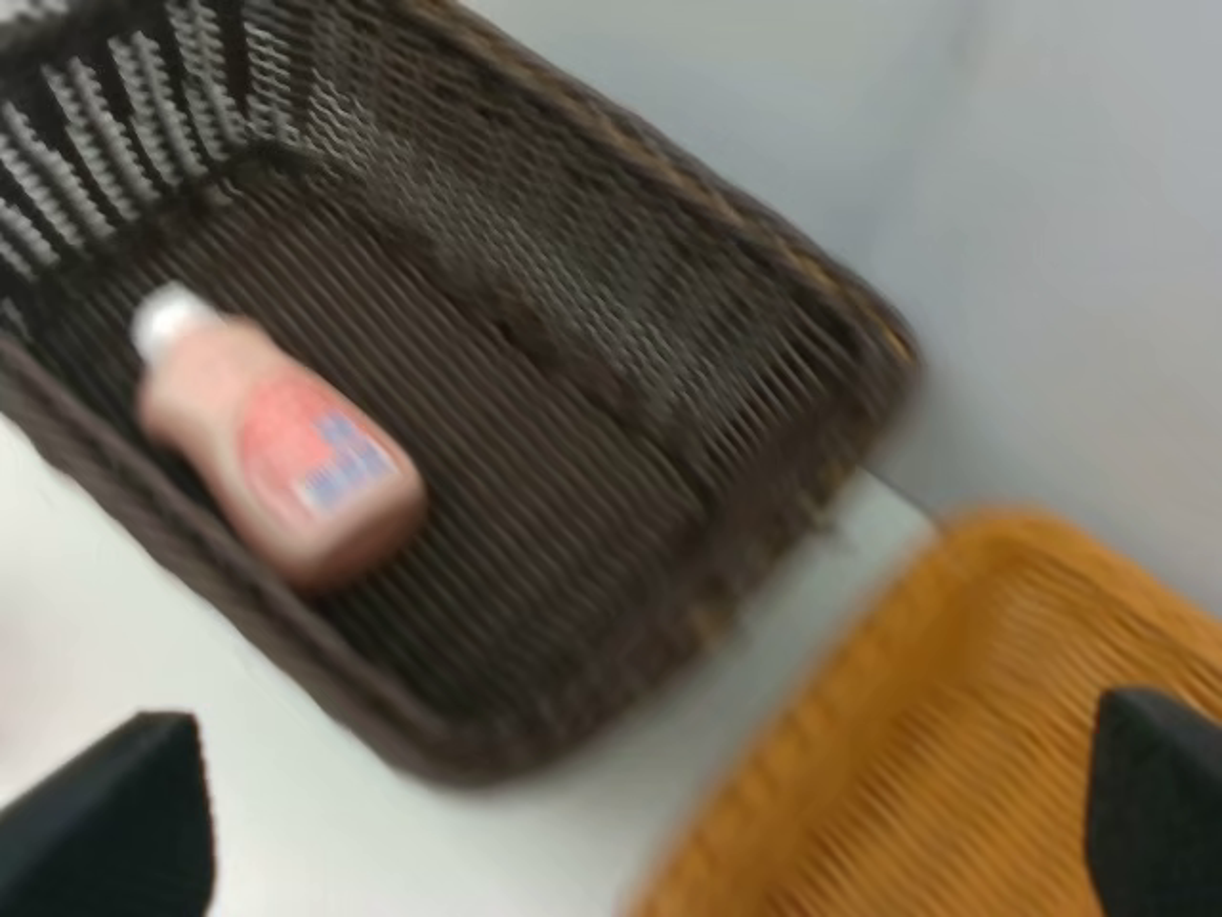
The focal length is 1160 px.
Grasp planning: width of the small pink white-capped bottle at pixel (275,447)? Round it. 5 cm.
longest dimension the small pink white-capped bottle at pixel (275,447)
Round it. 13 cm.
